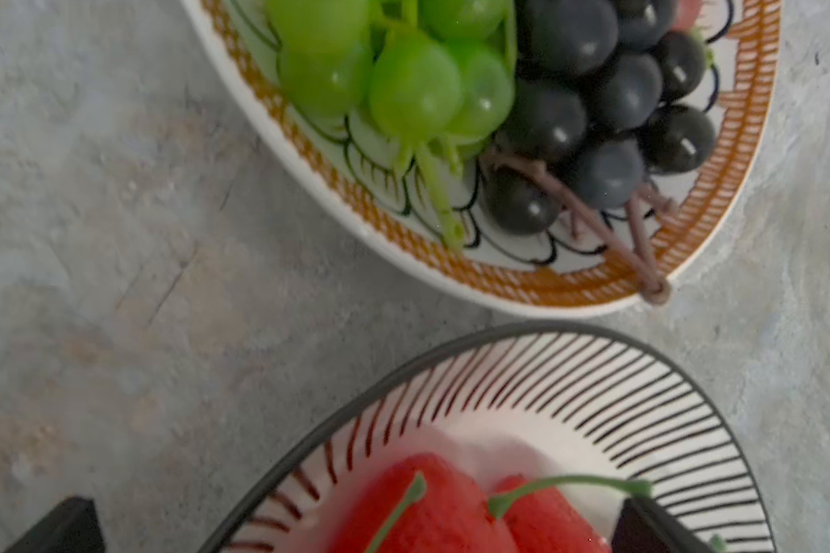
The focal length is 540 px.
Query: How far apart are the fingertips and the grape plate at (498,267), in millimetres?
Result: 56
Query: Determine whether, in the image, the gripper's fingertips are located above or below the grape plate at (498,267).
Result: below
